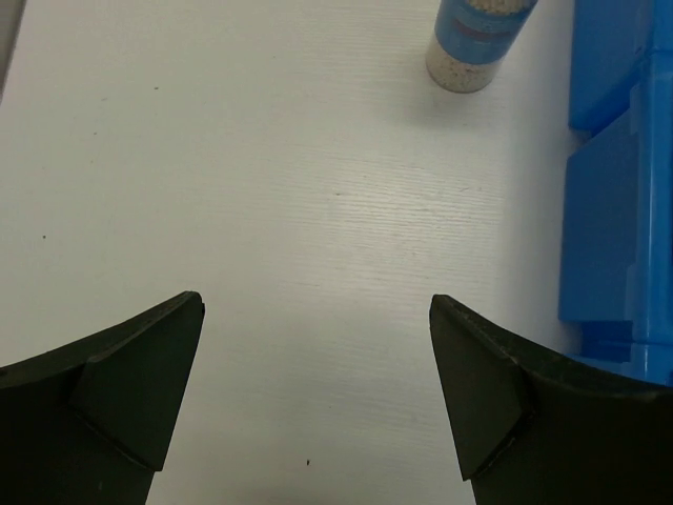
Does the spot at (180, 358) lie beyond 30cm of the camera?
no
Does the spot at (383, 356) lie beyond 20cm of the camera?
yes
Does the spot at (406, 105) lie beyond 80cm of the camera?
no
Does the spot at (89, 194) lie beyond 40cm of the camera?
no
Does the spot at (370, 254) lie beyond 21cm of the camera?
yes
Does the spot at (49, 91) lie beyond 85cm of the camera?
no
